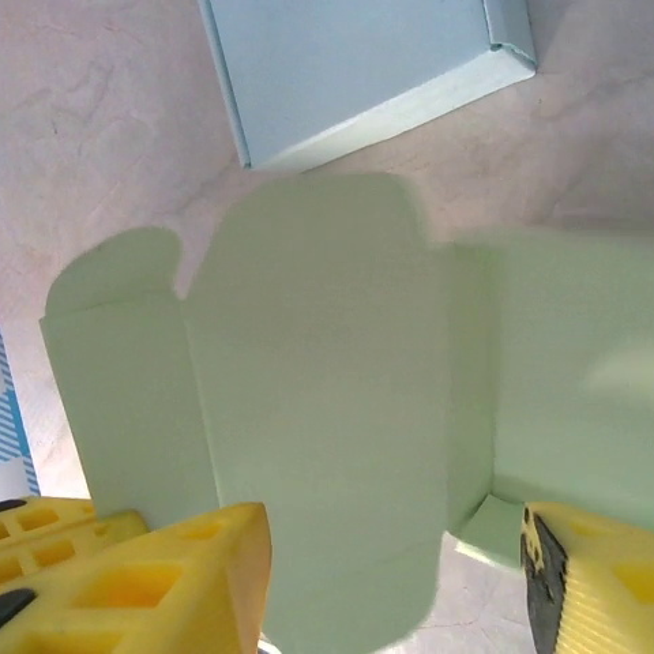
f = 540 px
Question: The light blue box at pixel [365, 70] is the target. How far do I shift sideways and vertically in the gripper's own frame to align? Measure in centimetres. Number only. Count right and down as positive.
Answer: [-1.1, -7.1]

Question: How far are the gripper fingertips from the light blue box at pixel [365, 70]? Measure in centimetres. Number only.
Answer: 20.6

